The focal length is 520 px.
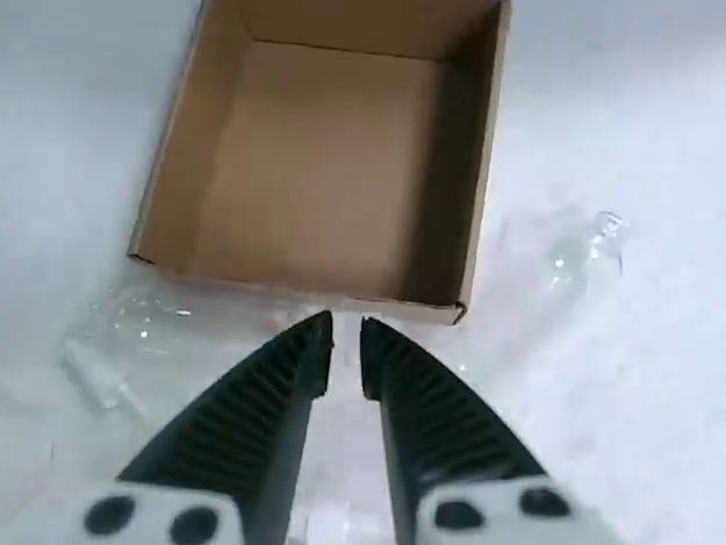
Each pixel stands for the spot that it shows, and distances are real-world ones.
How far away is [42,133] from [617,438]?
0.36 m

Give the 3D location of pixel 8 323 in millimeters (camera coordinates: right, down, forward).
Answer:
(-190, 27, 284)

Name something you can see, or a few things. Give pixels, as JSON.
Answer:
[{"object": "cardboard box", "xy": [477, 171]}]

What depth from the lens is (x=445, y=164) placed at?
0.29 m

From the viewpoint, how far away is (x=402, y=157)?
11.75 inches

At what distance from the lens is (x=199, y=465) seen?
86 mm

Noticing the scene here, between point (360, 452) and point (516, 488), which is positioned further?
point (360, 452)

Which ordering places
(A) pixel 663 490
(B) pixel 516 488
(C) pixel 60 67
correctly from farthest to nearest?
1. (C) pixel 60 67
2. (A) pixel 663 490
3. (B) pixel 516 488

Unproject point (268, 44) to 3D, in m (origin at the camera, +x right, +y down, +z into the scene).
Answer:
(-0.058, -0.142, 0.329)

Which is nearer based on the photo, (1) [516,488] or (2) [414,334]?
(1) [516,488]

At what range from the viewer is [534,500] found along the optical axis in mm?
78

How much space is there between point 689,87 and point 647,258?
109mm

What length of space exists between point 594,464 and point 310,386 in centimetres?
18.4

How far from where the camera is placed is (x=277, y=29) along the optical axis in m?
0.32

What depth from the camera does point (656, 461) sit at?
0.24m

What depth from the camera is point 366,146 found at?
30.2 cm

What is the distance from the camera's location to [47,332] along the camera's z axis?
0.28 meters

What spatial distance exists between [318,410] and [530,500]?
0.19m
